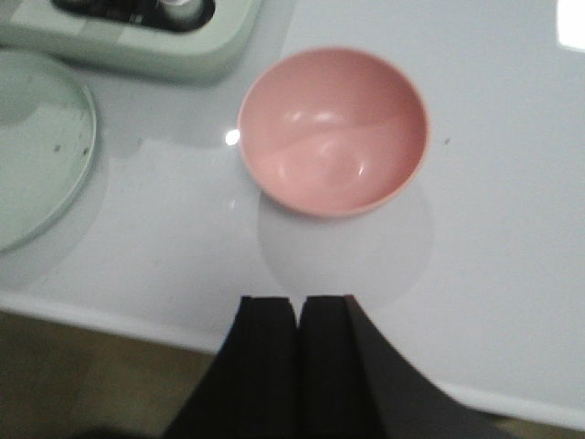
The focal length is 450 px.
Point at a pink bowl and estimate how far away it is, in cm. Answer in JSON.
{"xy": [332, 121], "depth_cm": 36.7}
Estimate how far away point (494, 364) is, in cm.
30.4
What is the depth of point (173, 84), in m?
0.405
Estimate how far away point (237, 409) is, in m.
0.071
